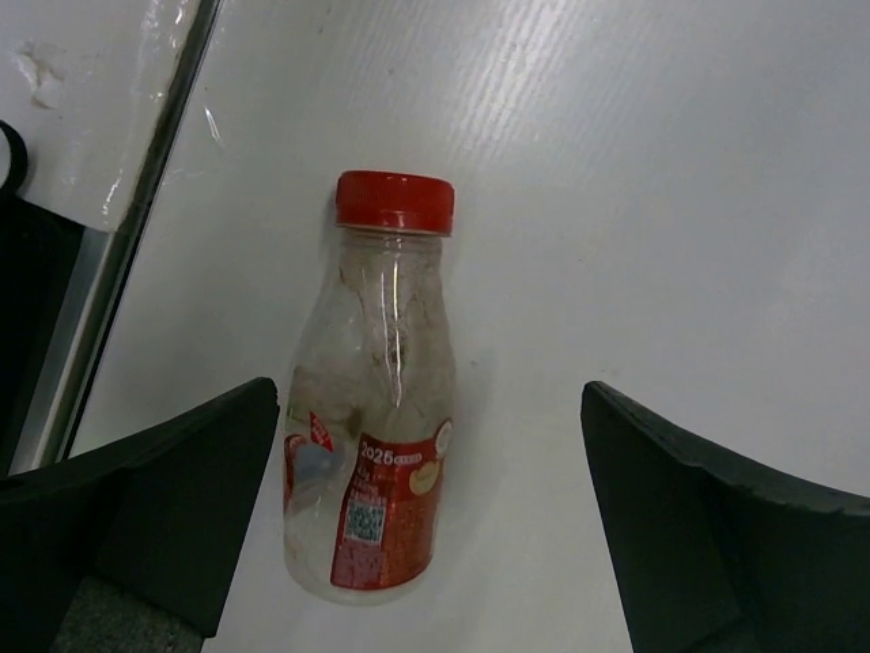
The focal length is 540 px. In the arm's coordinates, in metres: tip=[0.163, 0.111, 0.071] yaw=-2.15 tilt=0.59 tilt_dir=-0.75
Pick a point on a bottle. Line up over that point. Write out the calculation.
Bottle: at (370, 402)
Where the gripper would land: (421, 361)
Gap right in the picture ≈ -0.016 m
Gap up in the picture ≈ -0.013 m
Picture right, in the arm's axes = (cos(yaw), sin(yaw)) = (cos(-2.15), sin(-2.15)) = (-0.547, -0.837)
Picture up, in the arm's axes = (-sin(yaw), cos(yaw)) = (0.837, -0.547)
Move = gap right × picture right + gap up × picture up = -0.016 × (-0.547, -0.837) + (-0.013) × (0.837, -0.547) = (-0.002, 0.021) m
Target = tip + move = (0.163, 0.111) + (-0.002, 0.021) = (0.161, 0.132) m
Distance to move = √((-0.002)² + 0.021²) = 0.021 m
Already lined up (within 0.02 m)? 0.021 ≥ 0.02, so no
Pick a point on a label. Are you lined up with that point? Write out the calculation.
Label: at (385, 533)
Where the gripper would land: (421, 361)
Gap right in the picture ≈ -0.013 m
Gap up in the picture ≈ -0.057 m
Picture right, in the arm's axes = (cos(yaw), sin(yaw)) = (cos(-2.15), sin(-2.15)) = (-0.547, -0.837)
Picture up, in the arm's axes = (-sin(yaw), cos(yaw)) = (0.837, -0.547)
Move = gap right × picture right + gap up × picture up = -0.013 × (-0.547, -0.837) + (-0.057) × (0.837, -0.547) = (-0.041, 0.042) m
Target = tip + move = (0.163, 0.111) + (-0.041, 0.042) = (0.122, 0.153) m
Distance to move = √((-0.041)² + 0.042²) = 0.059 m
Lined up (within 0.02 m)? 0.059 ≥ 0.02, so no
